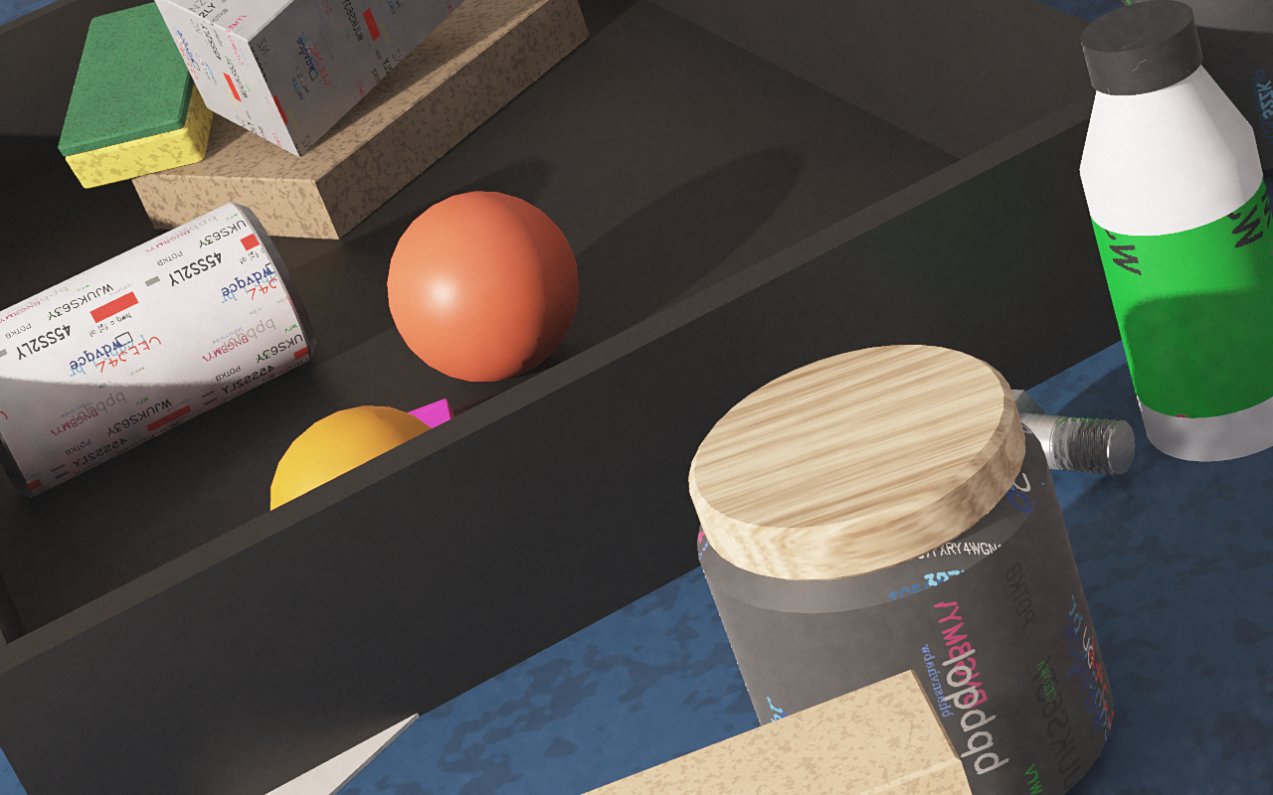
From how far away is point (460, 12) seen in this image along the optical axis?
3.695ft

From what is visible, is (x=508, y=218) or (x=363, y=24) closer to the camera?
(x=508, y=218)

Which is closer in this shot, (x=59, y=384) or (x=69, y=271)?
(x=59, y=384)

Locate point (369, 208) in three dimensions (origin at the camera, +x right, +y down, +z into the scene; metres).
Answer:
(-0.112, -0.080, 1.030)

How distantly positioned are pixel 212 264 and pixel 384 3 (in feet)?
0.637

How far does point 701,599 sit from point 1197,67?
20.7 cm

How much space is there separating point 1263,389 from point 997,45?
0.194 meters

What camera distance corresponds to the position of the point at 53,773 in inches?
26.31

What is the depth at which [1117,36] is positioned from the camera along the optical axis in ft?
2.129

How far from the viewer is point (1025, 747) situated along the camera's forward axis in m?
0.573

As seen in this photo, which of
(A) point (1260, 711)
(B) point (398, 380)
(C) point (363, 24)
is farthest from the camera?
(C) point (363, 24)

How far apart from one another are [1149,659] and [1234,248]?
0.116 meters

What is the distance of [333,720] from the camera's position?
69.8 cm

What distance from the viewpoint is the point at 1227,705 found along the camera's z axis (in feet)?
1.977

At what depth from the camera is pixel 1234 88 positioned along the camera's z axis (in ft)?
2.629

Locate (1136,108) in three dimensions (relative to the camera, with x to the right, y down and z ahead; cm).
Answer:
(13.2, -7.7, 64.8)

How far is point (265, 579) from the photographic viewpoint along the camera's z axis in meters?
0.674
